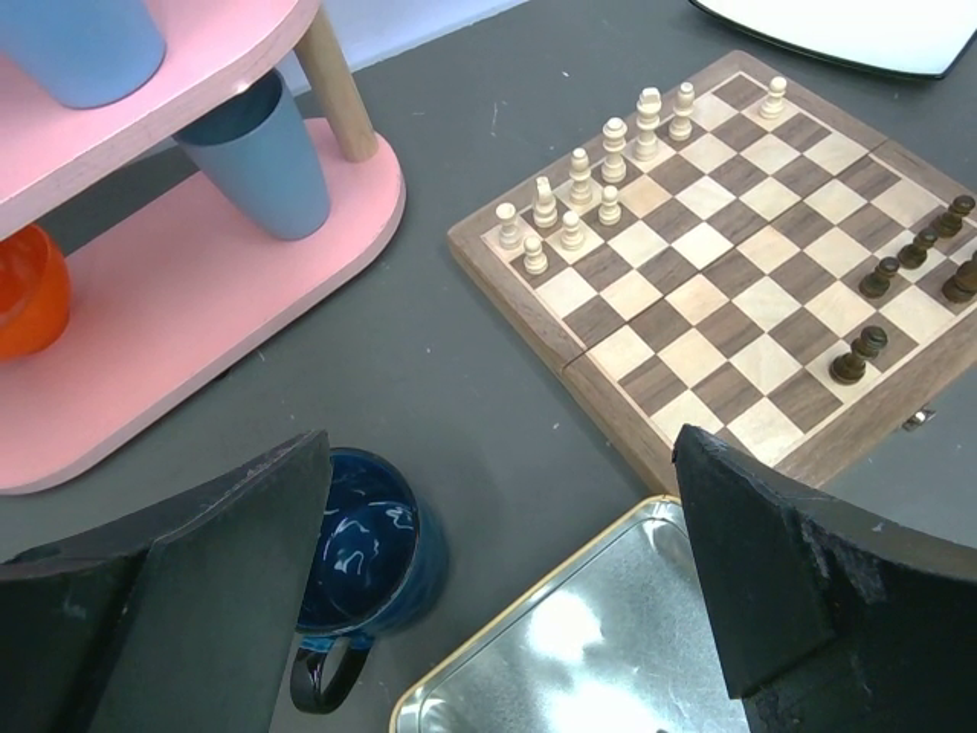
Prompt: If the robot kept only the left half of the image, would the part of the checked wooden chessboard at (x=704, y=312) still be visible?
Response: No.

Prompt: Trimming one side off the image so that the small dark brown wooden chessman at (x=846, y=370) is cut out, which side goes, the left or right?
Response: Right.

